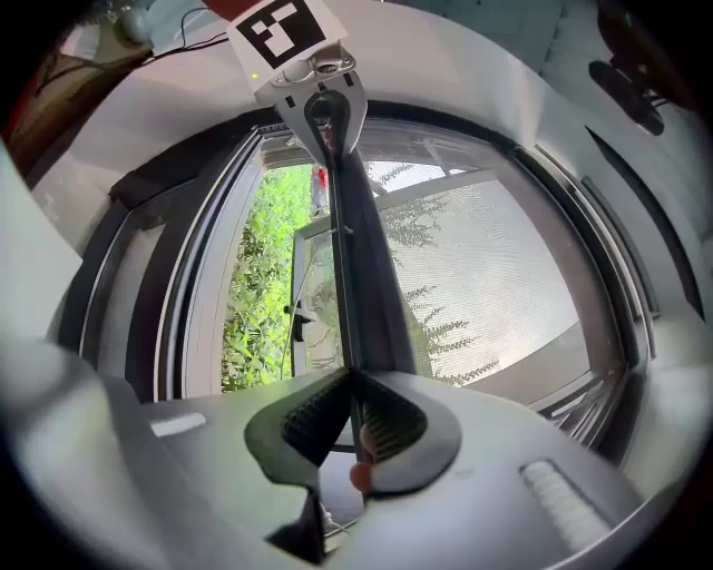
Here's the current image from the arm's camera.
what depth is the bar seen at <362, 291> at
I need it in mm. 119 millimeters
